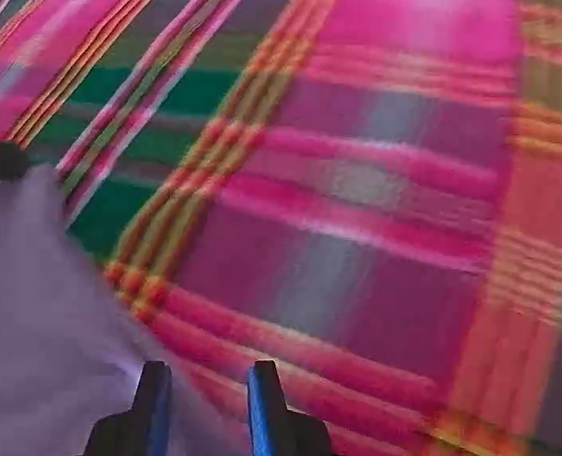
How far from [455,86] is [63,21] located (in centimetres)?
29.5

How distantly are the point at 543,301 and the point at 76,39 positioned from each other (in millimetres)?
322

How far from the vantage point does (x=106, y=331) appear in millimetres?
154

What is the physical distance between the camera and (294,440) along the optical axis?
9.0 cm

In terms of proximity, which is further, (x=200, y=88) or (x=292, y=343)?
(x=200, y=88)

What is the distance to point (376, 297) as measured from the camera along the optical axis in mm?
156

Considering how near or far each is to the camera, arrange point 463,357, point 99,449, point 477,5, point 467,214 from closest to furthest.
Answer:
point 99,449
point 463,357
point 467,214
point 477,5

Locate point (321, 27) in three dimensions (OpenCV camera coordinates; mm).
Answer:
(23, -104, 242)

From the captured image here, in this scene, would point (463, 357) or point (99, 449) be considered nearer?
point (99, 449)

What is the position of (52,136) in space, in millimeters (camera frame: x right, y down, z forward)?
(-126, -53, 250)

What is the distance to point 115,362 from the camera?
0.145 metres

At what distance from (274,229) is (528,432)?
0.365 feet

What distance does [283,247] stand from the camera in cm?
17.4

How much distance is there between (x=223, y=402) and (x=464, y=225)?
10.0 cm

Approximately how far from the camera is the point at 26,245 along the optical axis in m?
0.185

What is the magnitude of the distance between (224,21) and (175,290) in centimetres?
17.1

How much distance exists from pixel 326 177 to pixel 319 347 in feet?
0.220

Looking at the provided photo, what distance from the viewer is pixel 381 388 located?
5.49 inches

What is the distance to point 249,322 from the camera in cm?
16.1

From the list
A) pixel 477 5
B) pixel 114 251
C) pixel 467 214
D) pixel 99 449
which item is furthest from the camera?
pixel 477 5

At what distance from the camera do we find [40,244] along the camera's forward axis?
18.4cm

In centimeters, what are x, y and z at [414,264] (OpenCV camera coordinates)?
(4.5, 1.2, 15.9)

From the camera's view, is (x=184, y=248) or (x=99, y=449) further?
(x=184, y=248)
